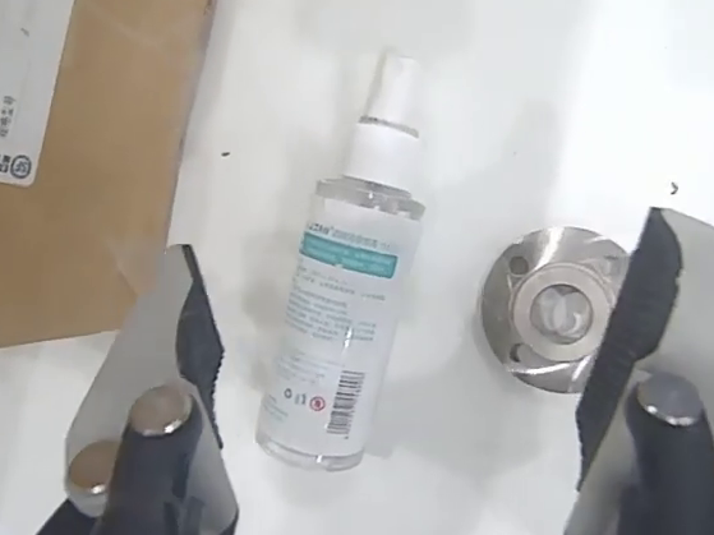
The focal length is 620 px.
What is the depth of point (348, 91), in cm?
23.5
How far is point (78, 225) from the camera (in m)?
0.210
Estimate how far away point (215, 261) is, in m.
0.253
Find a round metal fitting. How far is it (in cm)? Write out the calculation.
Position in the image: (552, 286)
Endpoints: (517, 377), (574, 228)
Span in pixels = sqrt((574 - 517)**2 + (377 - 228)**2) = 160 px
True span ~ 5.3 cm
Distance from the camera = focal length * true span / span in pixels = 620 * 5.3 / 160 = 20.5 cm
